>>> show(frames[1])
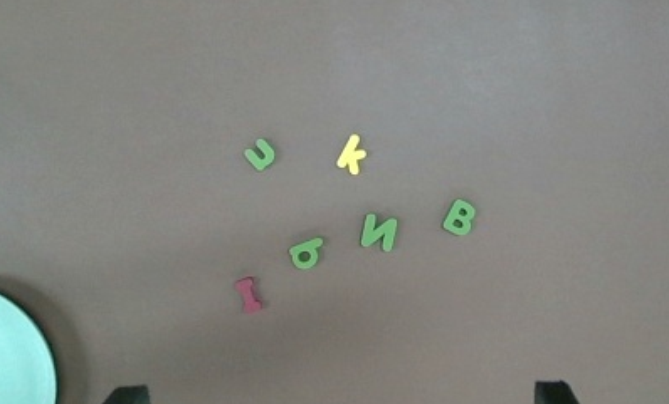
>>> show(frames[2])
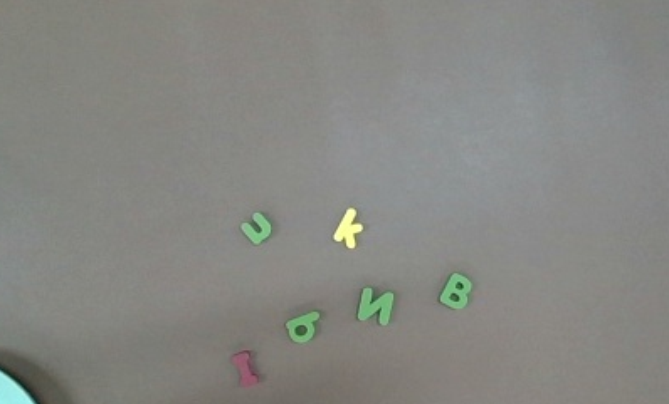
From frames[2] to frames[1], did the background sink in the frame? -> no
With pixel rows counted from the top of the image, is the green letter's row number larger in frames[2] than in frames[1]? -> yes
